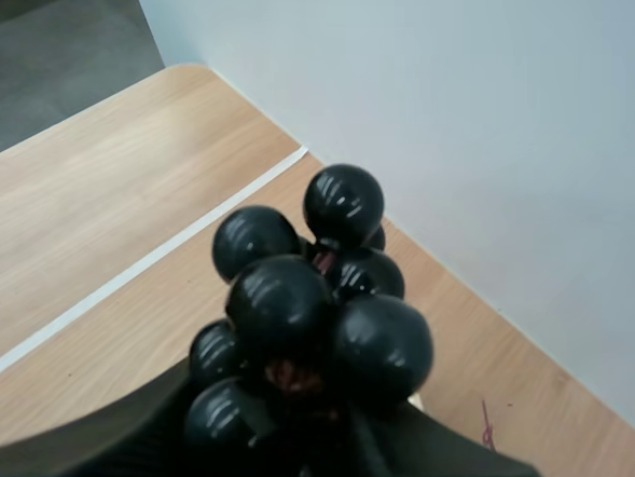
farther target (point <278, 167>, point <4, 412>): point <278, 167>
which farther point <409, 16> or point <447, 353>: point <447, 353>
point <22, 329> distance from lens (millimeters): 367
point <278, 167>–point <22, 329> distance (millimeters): 285
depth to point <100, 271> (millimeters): 398
